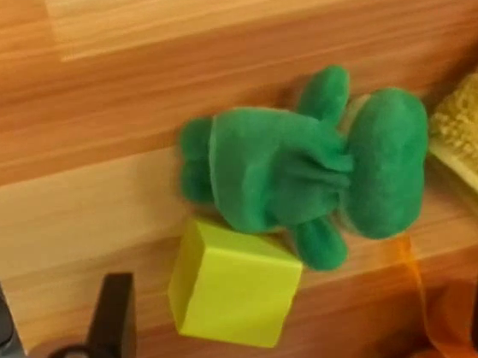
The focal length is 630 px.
Operator: how wide would u say the smooth-faced yellow block at (237,270) is
Robot: approx. 0.037 m
